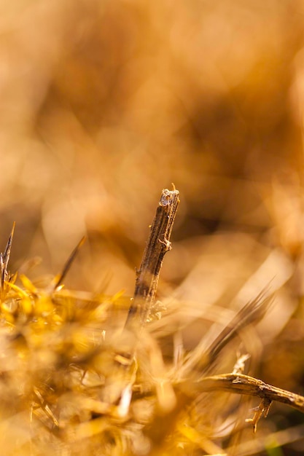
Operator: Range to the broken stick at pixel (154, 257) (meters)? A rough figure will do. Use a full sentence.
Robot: From the viewpoint of this photo, the broken stick at pixel (154, 257) is 0.20 m away.
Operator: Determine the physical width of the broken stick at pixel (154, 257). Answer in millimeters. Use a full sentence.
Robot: To fit around the broken stick at pixel (154, 257), the fingers should spread 6 mm.
